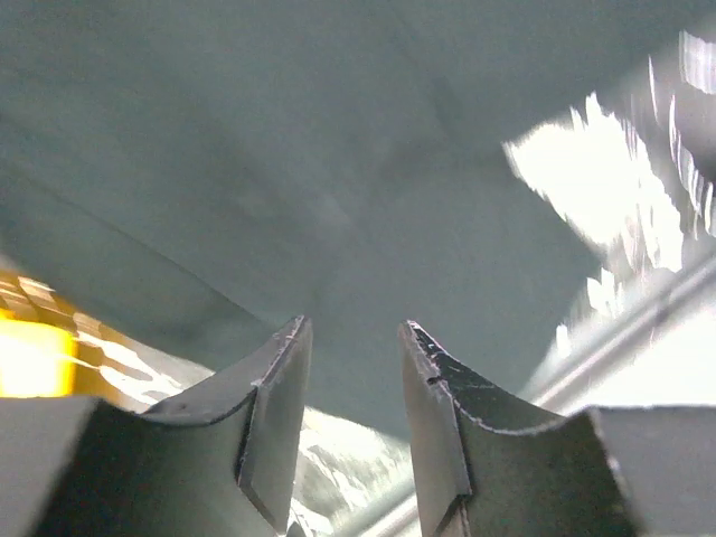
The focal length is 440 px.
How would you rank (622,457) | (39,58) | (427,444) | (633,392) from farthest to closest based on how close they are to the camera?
(633,392)
(39,58)
(427,444)
(622,457)

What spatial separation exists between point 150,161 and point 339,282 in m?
0.14

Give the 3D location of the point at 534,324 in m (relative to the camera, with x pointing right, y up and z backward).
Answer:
(0.125, -0.038, -0.313)

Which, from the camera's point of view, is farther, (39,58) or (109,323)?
(109,323)

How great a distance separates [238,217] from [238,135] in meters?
0.05

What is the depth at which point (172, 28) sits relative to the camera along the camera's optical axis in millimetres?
247

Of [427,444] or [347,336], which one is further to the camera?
[347,336]

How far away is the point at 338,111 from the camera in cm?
26.8

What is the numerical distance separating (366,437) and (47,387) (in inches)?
8.33

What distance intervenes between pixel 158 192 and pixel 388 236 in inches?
5.77

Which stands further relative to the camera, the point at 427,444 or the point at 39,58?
the point at 39,58

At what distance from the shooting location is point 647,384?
0.33 metres

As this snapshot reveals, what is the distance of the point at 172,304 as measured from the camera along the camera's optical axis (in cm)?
28.3

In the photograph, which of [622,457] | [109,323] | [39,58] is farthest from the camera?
[109,323]

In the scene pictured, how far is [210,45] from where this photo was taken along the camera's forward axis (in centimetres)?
25.1

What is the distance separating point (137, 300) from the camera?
0.28 metres

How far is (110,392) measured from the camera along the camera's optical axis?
291 millimetres

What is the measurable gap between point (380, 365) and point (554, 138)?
0.19 m

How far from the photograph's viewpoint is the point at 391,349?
305mm

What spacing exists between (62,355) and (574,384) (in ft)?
1.18

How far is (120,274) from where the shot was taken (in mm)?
274

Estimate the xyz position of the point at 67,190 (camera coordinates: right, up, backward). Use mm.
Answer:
(-175, 49, -258)

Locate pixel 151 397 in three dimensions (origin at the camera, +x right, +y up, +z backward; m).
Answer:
(-0.142, -0.085, -0.295)
